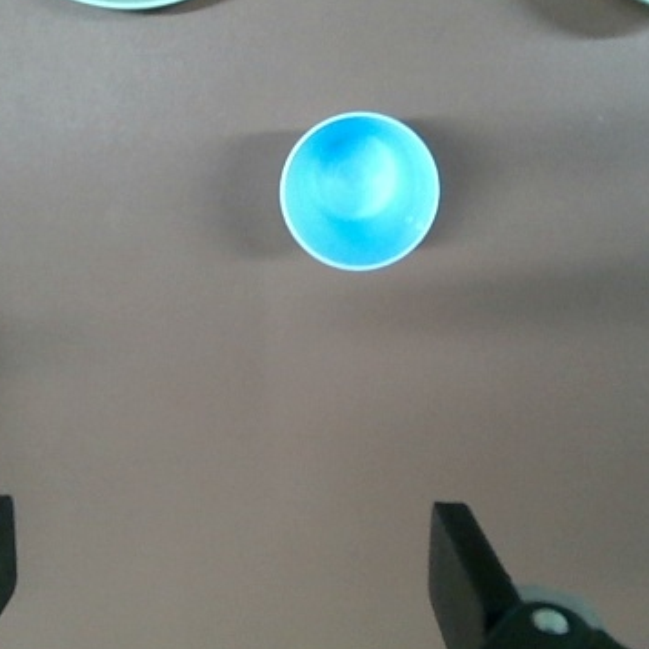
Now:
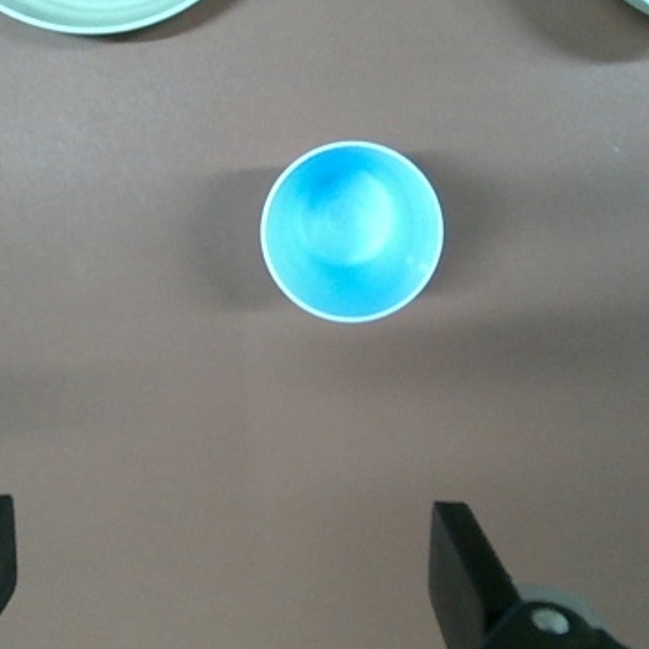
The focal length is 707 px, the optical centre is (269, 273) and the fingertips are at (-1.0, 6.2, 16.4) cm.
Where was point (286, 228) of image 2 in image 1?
[302, 186]
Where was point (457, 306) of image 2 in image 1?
[452, 257]
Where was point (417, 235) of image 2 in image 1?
[416, 195]
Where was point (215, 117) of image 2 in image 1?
[237, 84]
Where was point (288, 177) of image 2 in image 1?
[304, 143]
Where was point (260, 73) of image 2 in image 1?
[279, 45]
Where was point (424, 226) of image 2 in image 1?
[423, 187]
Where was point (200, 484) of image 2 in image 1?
[220, 418]
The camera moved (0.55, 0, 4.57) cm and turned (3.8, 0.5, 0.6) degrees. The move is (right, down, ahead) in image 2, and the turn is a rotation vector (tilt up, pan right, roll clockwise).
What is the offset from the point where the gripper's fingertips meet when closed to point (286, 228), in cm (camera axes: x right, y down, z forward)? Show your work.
Match in image 1: (302, 186)
Lens distortion: small
Without the rotation = (302, 186) rotated by (-3.8, -0.5, -0.6) degrees = (295, 233)
Disparity in x = 295 - 286 = 9 px, too small to triangulate
Depth by eye: about 36.0 cm
Right of the camera = (x - centre x) * depth / focal length = (286 - 269) * 36.0 / 707 = 0.9 cm
Down from the camera = (y - centre y) * depth / focal length = (228 - 273) * 36.0 / 707 = -2.3 cm
Offset = (right, down, depth) - fingertips = (0.9, -2.3, 36.0) - (-1.0, 6.2, 16.4) = (1.9, -8.5, 19.6) cm
Between the fingers? no
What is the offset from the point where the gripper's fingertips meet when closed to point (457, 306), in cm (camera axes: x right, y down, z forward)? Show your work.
Match in image 1: (452, 257)
Lens distortion: small
Without the rotation = (452, 257) rotated by (-3.8, -0.5, -0.6) degrees = (446, 302)
Disparity in x = 446 - 457 = -11 px
Pixels from centre = 446 - 269 = 177 px
Depth = (focal length * move right - pixels from centre * move ahead) / disparity = (707 * 0.55 - 177 * 4.57) / (-11) = (388.85 - 808.89) / (-11) = -420.04 / (-11) = 38.2 cm
Right of the camera = (x - centre x) * depth / focal length = (457 - 269) * 38.2 / 707 = 10.2 cm
Down from the camera = (y - centre y) * depth / focal length = (306 - 273) * 38.2 / 707 = 1.8 cm
Offset = (right, down, depth) - fingertips = (10.2, 1.8, 38.2) - (-1.0, 6.2, 16.4) = (11.2, -4.4, 21.8) cm
Between the fingers? no
